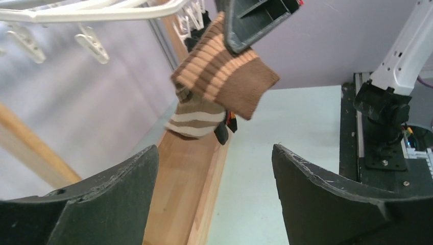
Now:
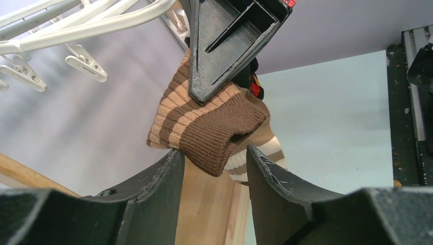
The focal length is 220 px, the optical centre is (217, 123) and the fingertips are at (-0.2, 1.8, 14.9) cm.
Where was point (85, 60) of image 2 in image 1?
[92, 42]
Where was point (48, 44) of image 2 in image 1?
[64, 19]
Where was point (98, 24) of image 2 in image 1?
[117, 11]
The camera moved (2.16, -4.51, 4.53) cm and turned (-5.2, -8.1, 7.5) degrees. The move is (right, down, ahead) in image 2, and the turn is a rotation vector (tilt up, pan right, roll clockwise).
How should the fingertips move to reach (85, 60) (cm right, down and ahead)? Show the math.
Match in image 1: (92, 42)
Lens distortion: small
With the camera's turn undone = (92, 42) rotated by (5.2, 8.1, -7.5) degrees = (117, 40)
Parallax in x = 117 - 85 = 32 px
Pixels from centre = 117 - 217 = -100 px
Depth = (focal length * move right - pixels from centre * move ahead) / parallax = (220 * 2.16 - (-100) * 4.53) / 32 = (475.2 - (-453)) / 32 = 928.2 / 32 = 29.0 cm
Right of the camera ~ -17.6 cm
Down from the camera ~ -8.3 cm
From the fingertips = (right, down, depth) - fingertips = (-17.6, -8.3, 29.0) - (-0.2, 1.8, 14.9) = (-17.4, -10.1, 14.1) cm
Between the fingers? no
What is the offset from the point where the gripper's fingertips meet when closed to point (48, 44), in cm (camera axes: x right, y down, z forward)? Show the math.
Match in image 1: (64, 19)
Lens distortion: small
With the camera's turn undone = (64, 19) rotated by (5.2, 8.1, -7.5) degrees = (89, 22)
Parallax in x = 89 - 48 = 41 px
Pixels from centre = 89 - 217 = -128 px
Depth = (focal length * move right - pixels from centre * move ahead) / parallax = (220 * 2.16 - (-128) * 4.53) / 41 = (475.2 - (-579.84)) / 41 = 1055.04 / 41 = 25.7 cm
Right of the camera ~ -20.0 cm
Down from the camera ~ -9.4 cm
From the fingertips = (right, down, depth) - fingertips = (-20.0, -9.4, 25.7) - (-0.2, 1.8, 14.9) = (-19.8, -11.2, 10.8) cm
Between the fingers? no
